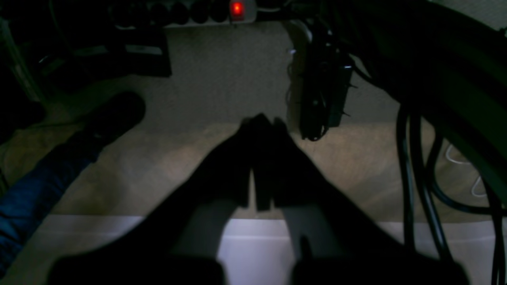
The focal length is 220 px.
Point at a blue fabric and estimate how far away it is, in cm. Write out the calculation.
Location: (32, 196)
Edges: (14, 184), (49, 212)
Apparent span = sqrt((49 - 14)**2 + (212 - 184)**2) = 45 px
Actual span ~ 10.3 cm
Distance = focal length * actual span / apparent span = 220 * 10.3 / 45 = 50.4 cm
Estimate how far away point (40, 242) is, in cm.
105.3
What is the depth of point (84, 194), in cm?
104.8
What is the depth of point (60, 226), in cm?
110.6
